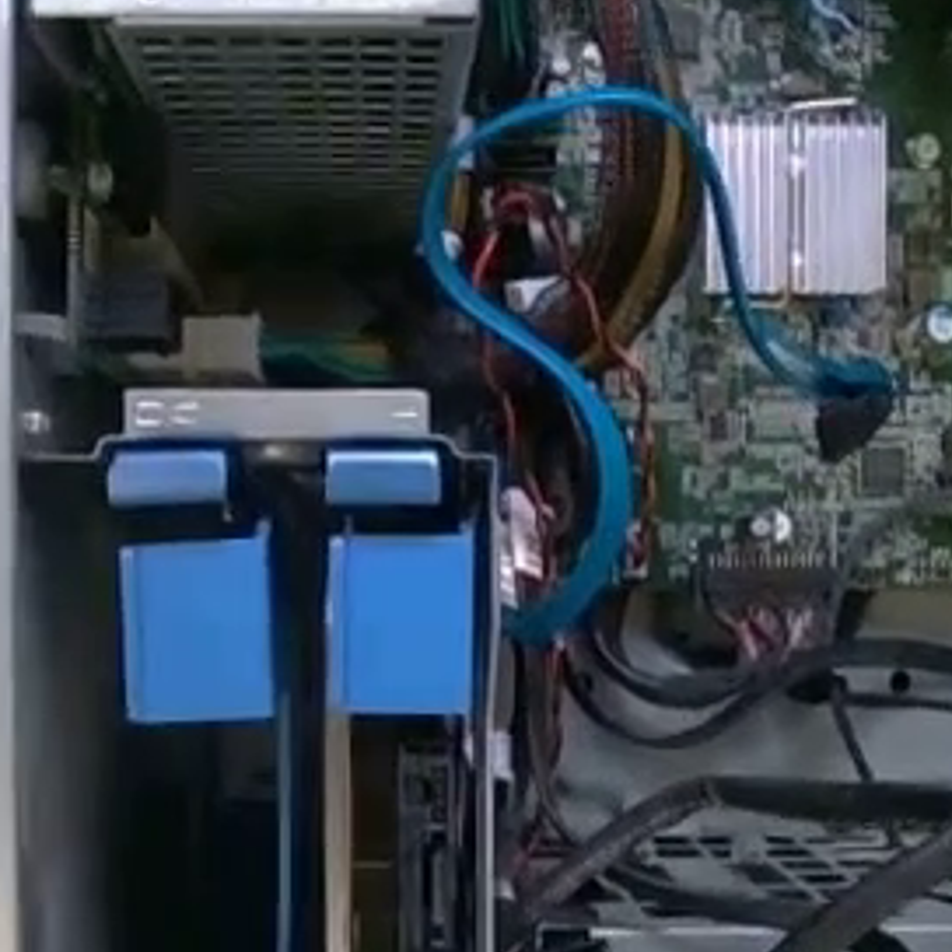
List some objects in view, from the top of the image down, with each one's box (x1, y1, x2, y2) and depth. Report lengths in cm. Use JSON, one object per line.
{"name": "silver heat sink", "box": [704, 112, 889, 298], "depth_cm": 32.4}
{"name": "black cable", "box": [578, 588, 766, 710], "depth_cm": 33.2}
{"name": "black cable", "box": [567, 630, 770, 752], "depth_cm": 33.9}

